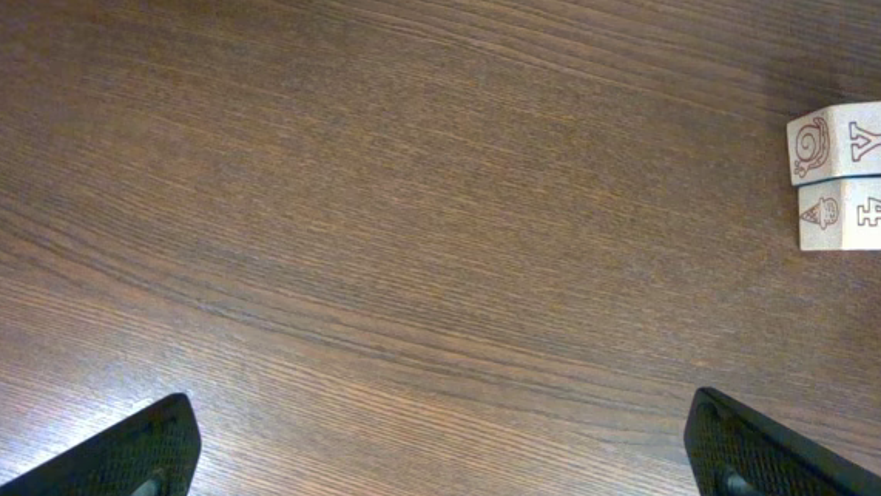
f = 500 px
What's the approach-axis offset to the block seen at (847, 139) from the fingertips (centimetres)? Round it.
14 cm
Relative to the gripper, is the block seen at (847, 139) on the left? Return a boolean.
False
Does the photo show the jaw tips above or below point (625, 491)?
Above
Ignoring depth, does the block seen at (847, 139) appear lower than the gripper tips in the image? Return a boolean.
False
